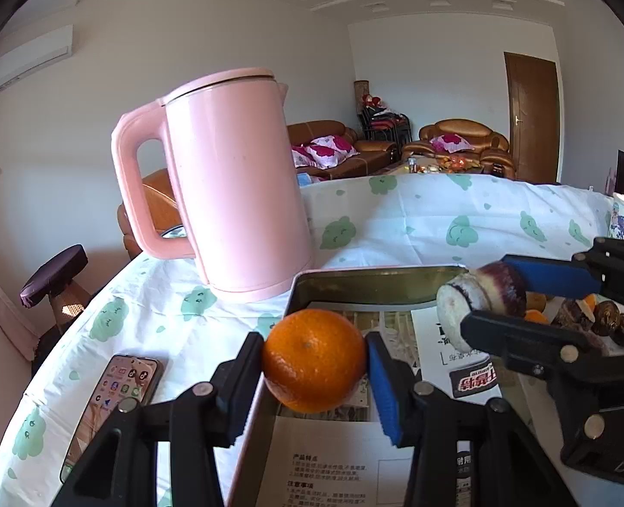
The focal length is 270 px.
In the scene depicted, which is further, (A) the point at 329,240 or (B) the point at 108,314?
(A) the point at 329,240

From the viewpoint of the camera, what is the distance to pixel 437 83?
3.13m

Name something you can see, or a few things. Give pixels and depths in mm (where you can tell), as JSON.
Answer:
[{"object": "tall pink kettle", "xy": [235, 183], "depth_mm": 224}, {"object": "phone", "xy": [111, 402]}, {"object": "orange mandarin", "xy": [315, 358], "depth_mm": 94}, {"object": "pink metal tray", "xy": [364, 278], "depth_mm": 217}]

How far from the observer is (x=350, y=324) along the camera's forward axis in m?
0.11

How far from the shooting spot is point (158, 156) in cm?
190.4

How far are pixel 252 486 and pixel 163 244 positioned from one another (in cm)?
23.4

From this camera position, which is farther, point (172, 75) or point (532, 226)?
point (172, 75)

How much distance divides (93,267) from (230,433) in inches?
91.42

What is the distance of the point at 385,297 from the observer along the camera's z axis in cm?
22.4

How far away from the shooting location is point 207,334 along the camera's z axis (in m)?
0.23

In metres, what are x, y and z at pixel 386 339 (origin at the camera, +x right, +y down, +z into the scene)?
(0.060, 0.069, 0.198)

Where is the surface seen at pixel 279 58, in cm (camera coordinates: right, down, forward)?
(-40.6, -244.3, 261.1)

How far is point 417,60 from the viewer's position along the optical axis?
310.6cm

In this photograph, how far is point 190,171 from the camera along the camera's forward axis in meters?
0.21

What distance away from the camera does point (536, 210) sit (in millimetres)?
319

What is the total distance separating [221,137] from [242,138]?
19 mm

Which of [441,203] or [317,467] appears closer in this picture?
[317,467]

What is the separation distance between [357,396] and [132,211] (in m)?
0.25
